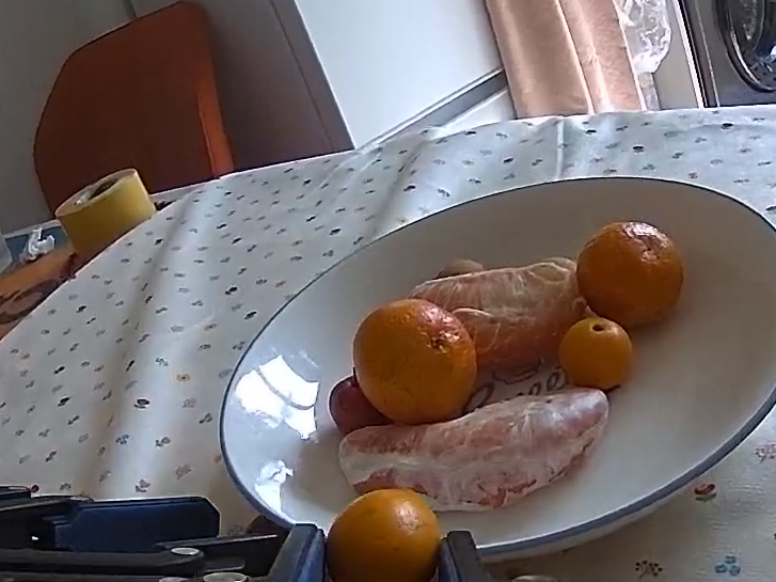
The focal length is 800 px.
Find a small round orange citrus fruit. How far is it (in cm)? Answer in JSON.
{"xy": [414, 355], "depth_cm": 26.1}
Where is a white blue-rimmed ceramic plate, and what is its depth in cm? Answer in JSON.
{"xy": [711, 368], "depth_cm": 24.8}
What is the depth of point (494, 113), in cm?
124.8
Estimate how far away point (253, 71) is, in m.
1.166
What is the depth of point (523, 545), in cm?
18.5
